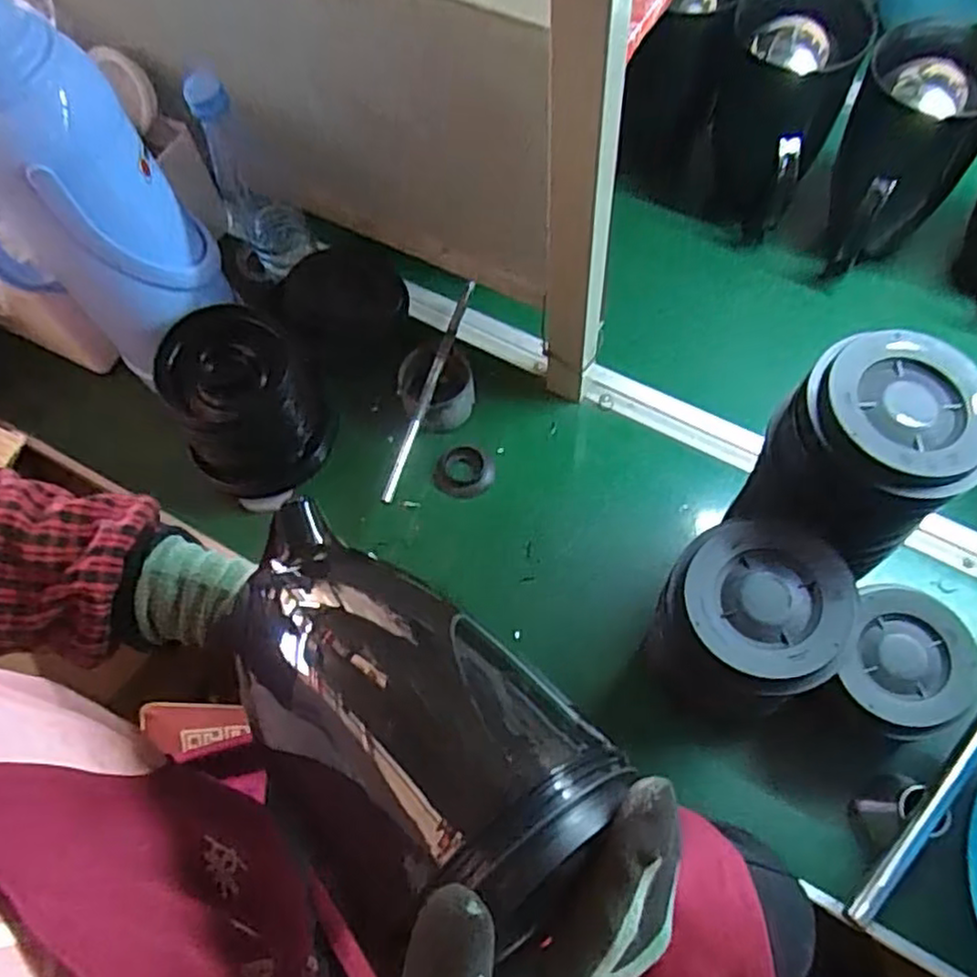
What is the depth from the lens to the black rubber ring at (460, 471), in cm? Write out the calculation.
Edge pixels: (433, 471), (495, 471)
Actual span parallel to the image plane ~ 6.2 cm
Apparent span = 495 - 433 = 62 px
Focal length ~ 690 px
Distance = focal length * actual span / apparent span = 690 * 6.2 / 62 = 69.0 cm
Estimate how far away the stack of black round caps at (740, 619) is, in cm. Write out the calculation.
Edge pixels: (653, 620), (856, 619)
Actual span parallel to the image plane ~ 15.6 cm
Apparent span = sqrt((856 - 653)**2 + (620 - 619)**2) = 203 px
Distance = focal length * actual span / apparent span = 690 * 15.6 / 203 = 53.0 cm
